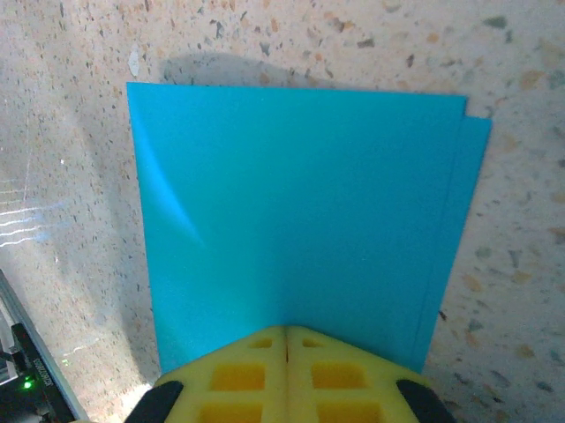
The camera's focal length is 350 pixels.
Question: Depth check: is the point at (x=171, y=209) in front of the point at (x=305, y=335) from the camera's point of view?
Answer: Nope

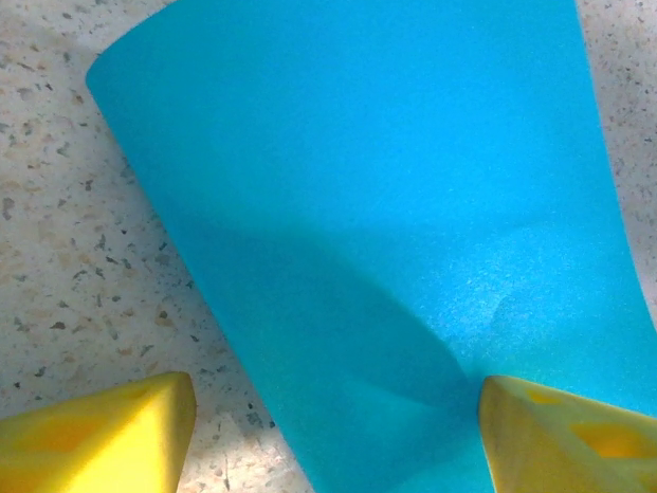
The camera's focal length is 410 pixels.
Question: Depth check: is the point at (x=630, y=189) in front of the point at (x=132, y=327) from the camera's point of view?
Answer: Nope

